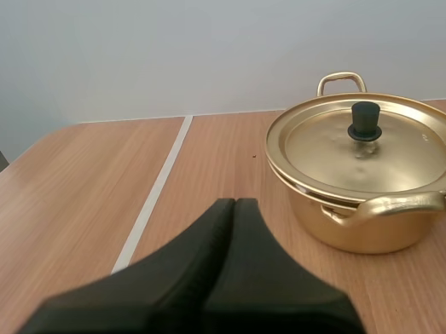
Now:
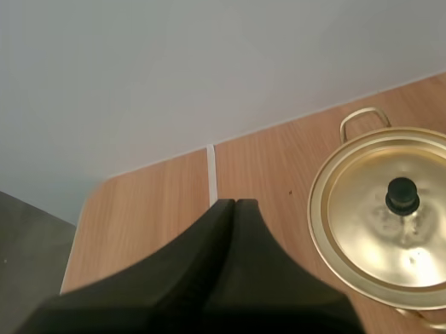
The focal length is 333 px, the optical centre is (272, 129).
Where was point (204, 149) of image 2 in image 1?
[182, 117]
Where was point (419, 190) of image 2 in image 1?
[383, 130]
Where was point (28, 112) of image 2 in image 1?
[37, 17]
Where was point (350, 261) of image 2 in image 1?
[296, 169]
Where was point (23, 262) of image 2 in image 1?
out of view
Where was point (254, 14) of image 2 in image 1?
out of view
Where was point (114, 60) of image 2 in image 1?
out of view
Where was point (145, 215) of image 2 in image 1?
[99, 153]
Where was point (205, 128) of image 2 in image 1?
[191, 93]
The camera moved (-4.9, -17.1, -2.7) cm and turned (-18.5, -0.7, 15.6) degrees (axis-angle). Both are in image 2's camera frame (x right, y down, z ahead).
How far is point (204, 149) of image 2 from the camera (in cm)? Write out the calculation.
Match in image 1: (182, 117)
Lens distortion: small
With the camera's turn undone = (182, 117) rotated by (18.5, 0.7, -15.6) degrees = (167, 32)
Disparity in y = 32 − 149 = -117 px
Pixels from centre = 32 − 129 = -97 px
Depth = (focal length × move down − pixels from centre × move ahead) ÷ disparity = (333 × (-17.1) − (-97) × (-2.7)) ÷ (-117) = (-5694.3 − 261.9) ÷ (-117) = -5956.2 ÷ (-117) = 50.9 cm
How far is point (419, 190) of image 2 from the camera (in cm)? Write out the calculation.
Match in image 1: (383, 130)
Lens distortion: small
With the camera's turn undone = (383, 130) rotated by (18.5, 0.7, -15.6) degrees = (376, -14)
Disparity in y = -14 − 190 = -204 px
Pixels from centre = -14 − 129 = -143 px
Depth = (focal length × move down − pixels from centre × move ahead) ÷ disparity = (333 × (-17.1) − (-143) × (-2.7)) ÷ (-204) = (-5694.3 − 386.1) ÷ (-204) = -6080.4 ÷ (-204) = 29.8 cm
